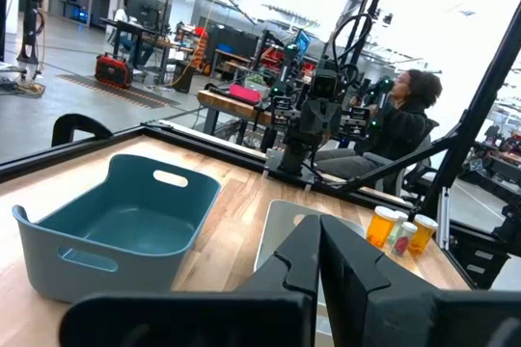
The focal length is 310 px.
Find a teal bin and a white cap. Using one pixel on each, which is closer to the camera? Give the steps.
Teal bin: at (121, 254), depth ≈ 25.4 cm
White cap: at (425, 221), depth ≈ 62.8 cm
Depths: 25.4 < 62.8
Closer to the camera: teal bin
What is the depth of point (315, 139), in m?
0.743
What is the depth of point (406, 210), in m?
0.822
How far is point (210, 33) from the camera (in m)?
4.889
